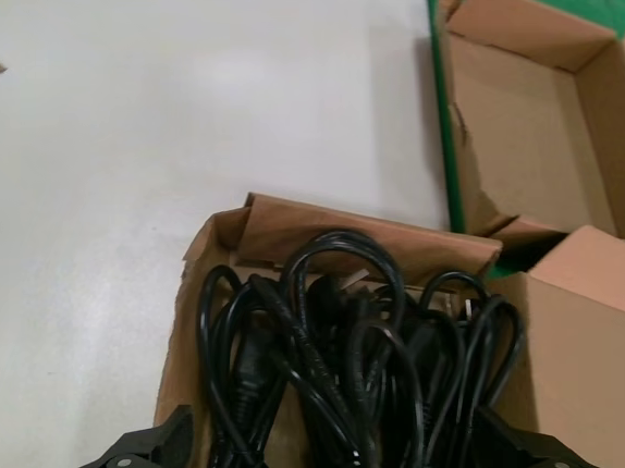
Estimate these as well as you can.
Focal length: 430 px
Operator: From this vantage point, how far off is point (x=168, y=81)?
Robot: Maybe 12.9 inches.
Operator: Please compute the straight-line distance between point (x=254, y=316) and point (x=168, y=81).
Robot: ~7.8 inches
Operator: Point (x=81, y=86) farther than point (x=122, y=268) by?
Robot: Close to 1.6 inches.
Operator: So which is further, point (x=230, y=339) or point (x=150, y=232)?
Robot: My answer is point (x=150, y=232).
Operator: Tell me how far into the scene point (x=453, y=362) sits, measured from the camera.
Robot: Approximately 10.0 inches.
